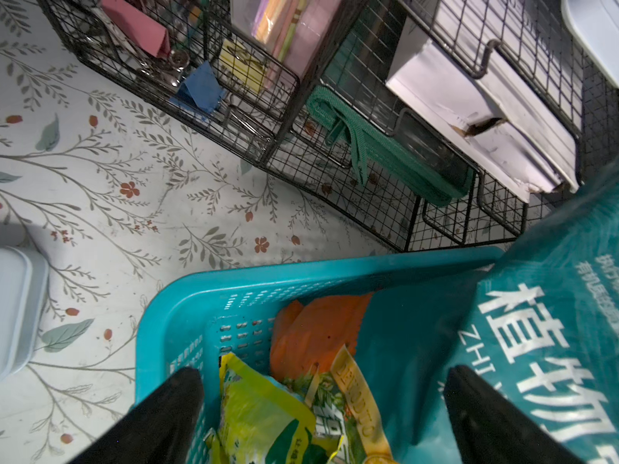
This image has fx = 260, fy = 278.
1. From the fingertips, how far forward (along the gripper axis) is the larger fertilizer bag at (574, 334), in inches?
~0.7 inches.
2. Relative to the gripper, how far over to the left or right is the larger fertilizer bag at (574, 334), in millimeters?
Right by 109 millimeters.
